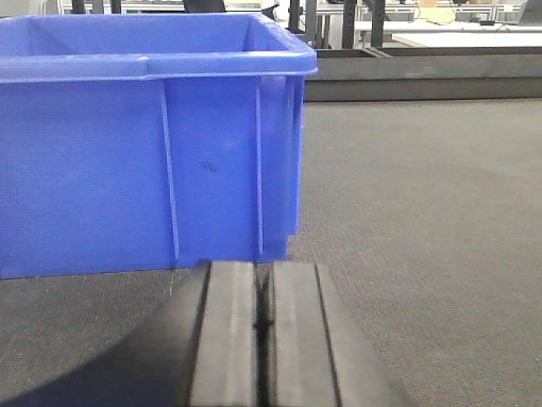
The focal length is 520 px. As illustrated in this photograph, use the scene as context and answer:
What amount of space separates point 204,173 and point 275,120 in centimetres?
6.5

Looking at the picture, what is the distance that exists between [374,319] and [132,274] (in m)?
0.182

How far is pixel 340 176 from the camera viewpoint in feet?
2.046

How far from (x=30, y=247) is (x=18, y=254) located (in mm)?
11

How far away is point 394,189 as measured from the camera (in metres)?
0.586

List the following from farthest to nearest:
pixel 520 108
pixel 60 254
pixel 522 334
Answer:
pixel 520 108 → pixel 60 254 → pixel 522 334

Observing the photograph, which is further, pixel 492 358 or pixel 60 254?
pixel 60 254

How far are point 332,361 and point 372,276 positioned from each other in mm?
334

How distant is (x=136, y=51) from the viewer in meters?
0.753

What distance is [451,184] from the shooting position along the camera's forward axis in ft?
1.995

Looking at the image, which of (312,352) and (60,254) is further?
(60,254)

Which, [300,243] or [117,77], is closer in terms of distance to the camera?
[117,77]

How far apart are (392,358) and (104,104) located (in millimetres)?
247

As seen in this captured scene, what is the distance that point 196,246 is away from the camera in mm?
406

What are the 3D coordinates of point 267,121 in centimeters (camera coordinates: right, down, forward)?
(-0.3, -5.9, 37.7)

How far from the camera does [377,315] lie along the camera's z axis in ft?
1.196

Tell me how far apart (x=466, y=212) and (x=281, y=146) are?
0.245m

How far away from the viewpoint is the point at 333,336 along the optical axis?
93 millimetres

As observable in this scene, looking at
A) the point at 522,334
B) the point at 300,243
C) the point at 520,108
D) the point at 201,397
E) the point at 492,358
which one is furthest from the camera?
the point at 520,108

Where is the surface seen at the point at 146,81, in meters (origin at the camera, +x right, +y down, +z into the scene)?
(-0.084, -0.083, 0.349)

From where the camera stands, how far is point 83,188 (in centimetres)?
37.4

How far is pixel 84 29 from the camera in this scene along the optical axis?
74.0cm

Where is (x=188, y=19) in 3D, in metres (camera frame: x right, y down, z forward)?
(-0.118, -0.263, 0.737)
